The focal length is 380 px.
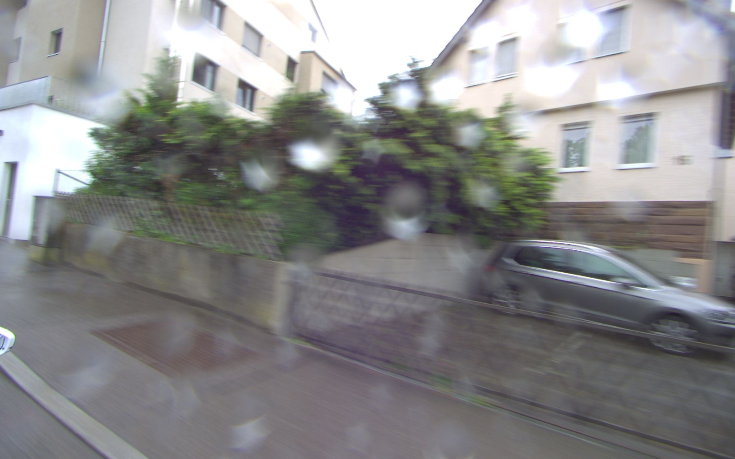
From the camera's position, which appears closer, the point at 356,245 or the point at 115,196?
the point at 356,245

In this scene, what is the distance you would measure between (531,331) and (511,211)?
314 centimetres

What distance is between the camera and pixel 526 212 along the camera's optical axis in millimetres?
9032

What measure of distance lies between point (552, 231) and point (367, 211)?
310 inches

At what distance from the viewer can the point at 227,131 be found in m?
5.67

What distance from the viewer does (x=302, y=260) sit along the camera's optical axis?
506 cm

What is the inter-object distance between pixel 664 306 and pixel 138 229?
8.85 metres

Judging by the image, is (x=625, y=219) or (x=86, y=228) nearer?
(x=86, y=228)

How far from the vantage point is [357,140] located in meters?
5.24

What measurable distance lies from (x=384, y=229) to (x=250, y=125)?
2.78 metres

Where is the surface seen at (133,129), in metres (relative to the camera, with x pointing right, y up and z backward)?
(-4.21, 1.90, -6.74)

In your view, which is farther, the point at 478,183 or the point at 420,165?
the point at 478,183

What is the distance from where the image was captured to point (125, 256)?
6.60 m

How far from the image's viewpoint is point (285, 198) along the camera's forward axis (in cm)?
512

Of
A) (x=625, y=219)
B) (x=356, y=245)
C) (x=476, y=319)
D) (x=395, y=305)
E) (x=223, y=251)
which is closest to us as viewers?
(x=223, y=251)

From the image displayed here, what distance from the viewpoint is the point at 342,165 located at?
16.7 ft

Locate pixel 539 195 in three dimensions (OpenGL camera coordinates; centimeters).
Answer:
(440, 111, -974)

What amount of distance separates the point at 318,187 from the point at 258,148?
1.01 m

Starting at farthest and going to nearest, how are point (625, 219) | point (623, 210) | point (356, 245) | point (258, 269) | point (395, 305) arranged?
point (623, 210) → point (625, 219) → point (395, 305) → point (356, 245) → point (258, 269)

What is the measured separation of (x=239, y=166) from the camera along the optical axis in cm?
560

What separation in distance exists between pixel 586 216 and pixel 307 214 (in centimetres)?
893

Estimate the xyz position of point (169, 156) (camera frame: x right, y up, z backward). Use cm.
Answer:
(-342, 138, -646)

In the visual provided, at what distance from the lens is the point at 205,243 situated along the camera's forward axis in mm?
5586
